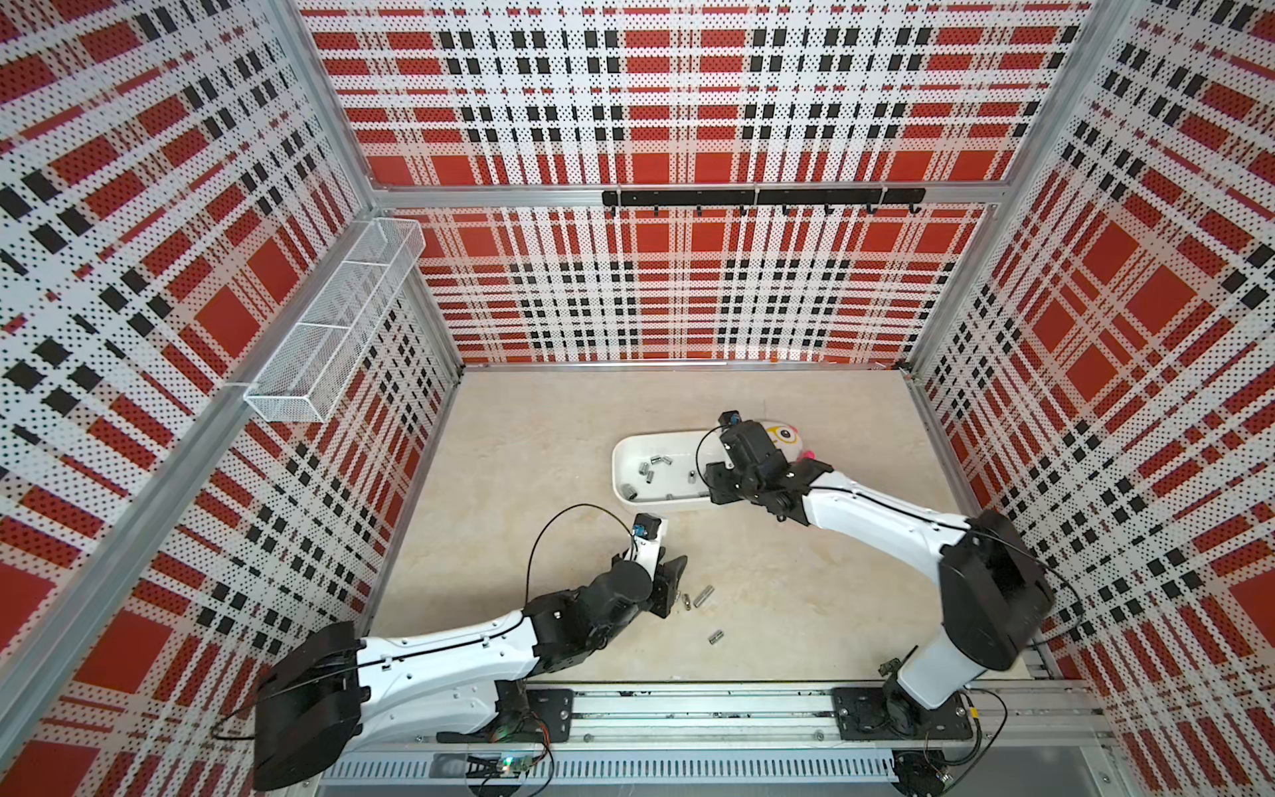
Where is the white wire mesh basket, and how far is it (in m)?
(303, 380), 0.695 m
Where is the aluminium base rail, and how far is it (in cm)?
(999, 741), 69.3 cm
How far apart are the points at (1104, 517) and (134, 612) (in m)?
1.26
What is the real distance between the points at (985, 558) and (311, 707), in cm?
65.5
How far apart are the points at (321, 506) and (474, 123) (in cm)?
69.1
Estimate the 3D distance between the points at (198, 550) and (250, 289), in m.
0.34
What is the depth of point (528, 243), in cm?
101.6
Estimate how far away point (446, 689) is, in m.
0.50
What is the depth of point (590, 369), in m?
1.30
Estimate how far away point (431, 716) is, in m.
0.55
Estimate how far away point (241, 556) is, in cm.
64.7
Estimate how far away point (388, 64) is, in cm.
76.4
